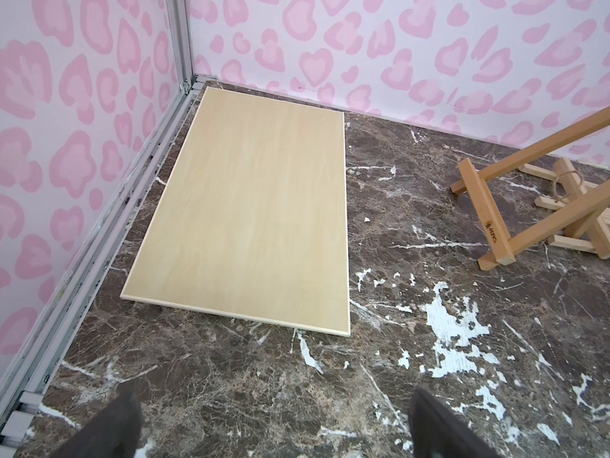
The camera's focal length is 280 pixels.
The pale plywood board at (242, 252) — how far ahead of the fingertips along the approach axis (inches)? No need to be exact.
12 in along the approach axis.
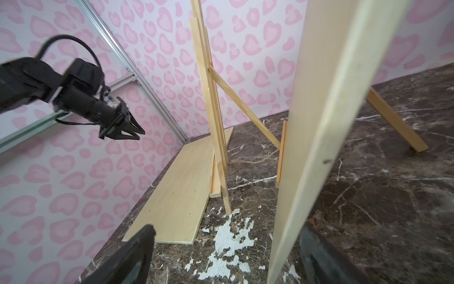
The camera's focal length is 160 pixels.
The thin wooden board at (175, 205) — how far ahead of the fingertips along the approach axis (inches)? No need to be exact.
11 in along the approach axis.
